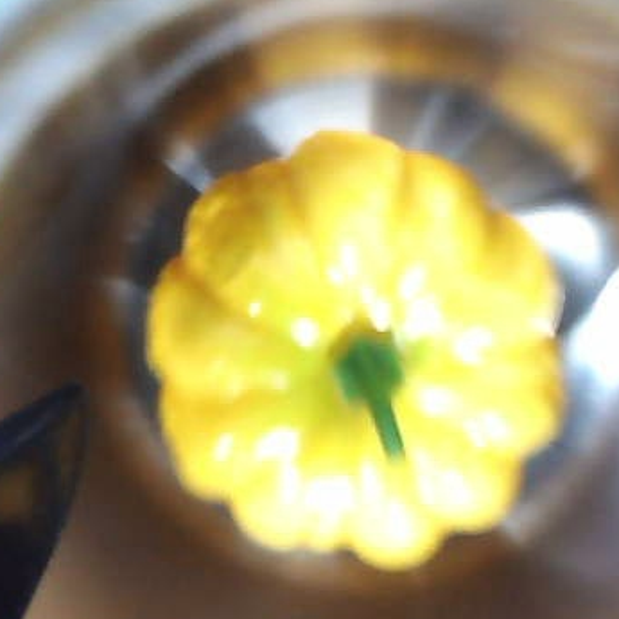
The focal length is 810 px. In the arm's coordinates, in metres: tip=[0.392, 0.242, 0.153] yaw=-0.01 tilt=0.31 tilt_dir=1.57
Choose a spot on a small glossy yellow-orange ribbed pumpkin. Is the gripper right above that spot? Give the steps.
Small glossy yellow-orange ribbed pumpkin: at (359, 338)
Where the gripper would land: (367, 384)
Error right in the image: about -0.002 m
Error up in the image: about 0.008 m
Image right, in the arm's axes = (cos(yaw), sin(yaw)) = (cos(-0.01), sin(-0.01)) = (1.000, -0.010)
Image up, in the arm's axes = (-sin(yaw), cos(yaw)) = (0.010, 1.000)
Move = error right * image right + error up * image up = -0.002 * (1.000, -0.010) + 0.008 * (0.010, 1.000) = (-0.002, 0.008) m
Goal = tip + move = (0.392, 0.242) + (-0.002, 0.008) = (0.390, 0.250) m
Length of the move = sqrt((-0.002)^2 + 0.008^2) = 0.008 m
Lined up (within 0.02 m)? 0.008 < 0.02, so yes
